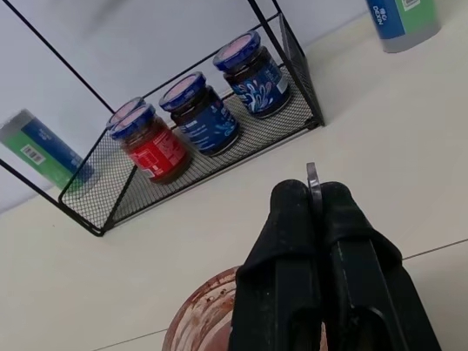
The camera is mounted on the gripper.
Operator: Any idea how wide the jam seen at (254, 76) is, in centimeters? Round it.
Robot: 5 cm
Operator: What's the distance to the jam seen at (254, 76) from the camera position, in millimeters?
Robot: 355 mm
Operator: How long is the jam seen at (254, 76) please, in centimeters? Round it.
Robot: 9 cm
